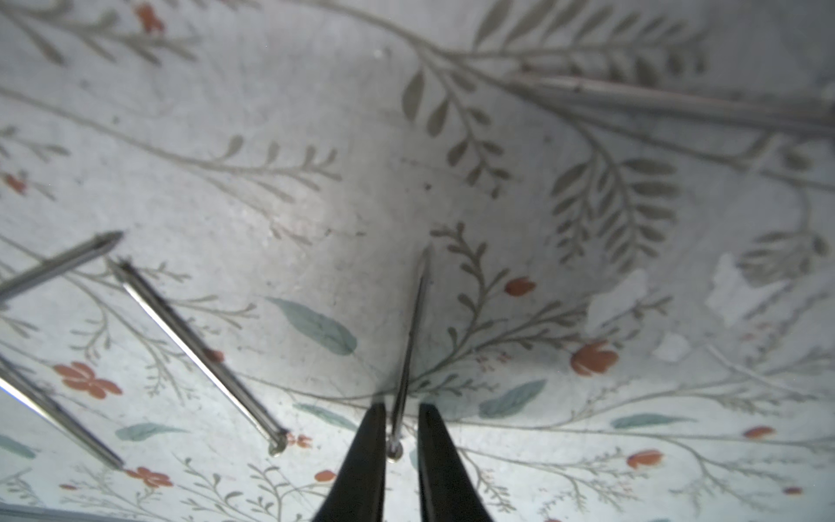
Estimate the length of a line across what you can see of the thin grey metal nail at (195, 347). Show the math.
Real span ~ 7.8 cm
Endpoints: (119, 261), (284, 448)
Apparent span = sqrt((284 - 119)**2 + (448 - 261)**2) = 249 px
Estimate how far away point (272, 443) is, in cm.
10.6
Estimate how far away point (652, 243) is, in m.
0.06
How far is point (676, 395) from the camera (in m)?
0.09
